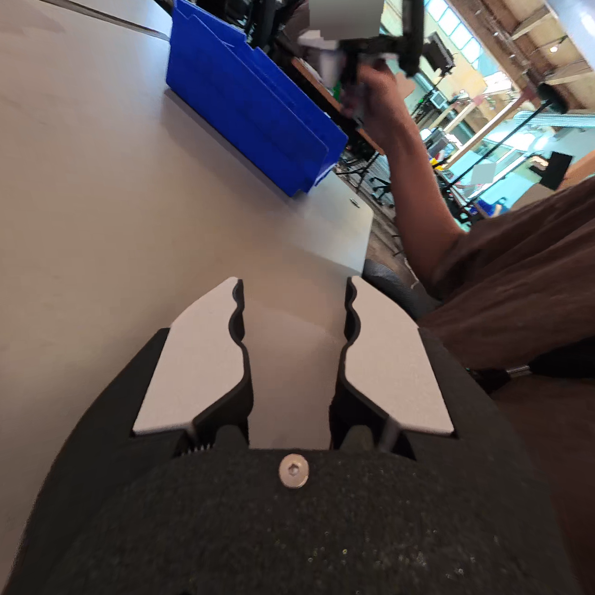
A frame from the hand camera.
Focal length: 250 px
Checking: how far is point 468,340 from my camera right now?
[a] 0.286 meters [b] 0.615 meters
[a]
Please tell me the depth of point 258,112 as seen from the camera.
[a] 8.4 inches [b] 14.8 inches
[b]
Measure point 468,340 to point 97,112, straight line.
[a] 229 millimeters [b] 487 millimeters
[b]
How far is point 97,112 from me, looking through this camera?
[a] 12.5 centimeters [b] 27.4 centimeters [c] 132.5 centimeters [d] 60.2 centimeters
[b]
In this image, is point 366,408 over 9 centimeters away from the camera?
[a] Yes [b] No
[b]
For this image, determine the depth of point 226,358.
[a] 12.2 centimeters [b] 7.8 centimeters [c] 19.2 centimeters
[b]
